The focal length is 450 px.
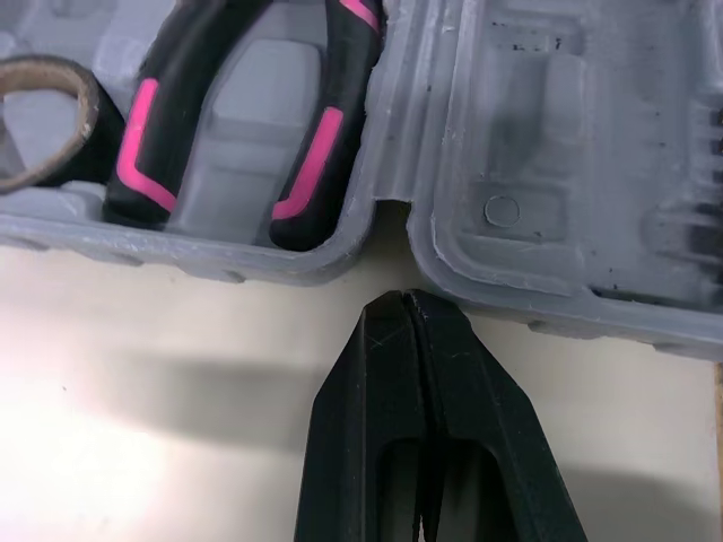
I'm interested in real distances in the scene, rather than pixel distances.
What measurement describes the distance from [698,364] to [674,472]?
22 millimetres

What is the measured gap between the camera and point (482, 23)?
0.108 meters

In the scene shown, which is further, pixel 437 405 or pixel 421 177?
pixel 421 177

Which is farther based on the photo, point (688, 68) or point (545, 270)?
point (688, 68)

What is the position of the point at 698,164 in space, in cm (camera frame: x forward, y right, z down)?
(9.9, 7.6, -2.3)

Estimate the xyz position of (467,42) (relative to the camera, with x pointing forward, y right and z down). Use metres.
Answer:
(0.101, 0.024, -0.052)

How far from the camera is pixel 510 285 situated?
0.253ft

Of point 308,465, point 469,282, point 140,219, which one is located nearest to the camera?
point 308,465

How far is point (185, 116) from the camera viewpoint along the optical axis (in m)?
0.108

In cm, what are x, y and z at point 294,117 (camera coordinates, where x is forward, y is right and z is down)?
(10.8, -1.6, -3.7)

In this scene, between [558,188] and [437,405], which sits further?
[558,188]

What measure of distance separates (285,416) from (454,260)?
47 mm

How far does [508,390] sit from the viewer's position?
0.067 metres

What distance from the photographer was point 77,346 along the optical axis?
98 mm

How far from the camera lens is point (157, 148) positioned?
0.101 meters

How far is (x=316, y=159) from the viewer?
3.69 inches

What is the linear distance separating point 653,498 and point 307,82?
11.7 centimetres

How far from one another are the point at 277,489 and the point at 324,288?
0.042 meters

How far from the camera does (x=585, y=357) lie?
9.1cm

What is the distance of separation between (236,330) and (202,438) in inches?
0.92

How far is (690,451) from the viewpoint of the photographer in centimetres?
8.6

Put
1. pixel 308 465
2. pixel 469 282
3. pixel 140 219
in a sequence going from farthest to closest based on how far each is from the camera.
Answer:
pixel 140 219
pixel 469 282
pixel 308 465

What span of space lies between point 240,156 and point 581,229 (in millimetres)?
80
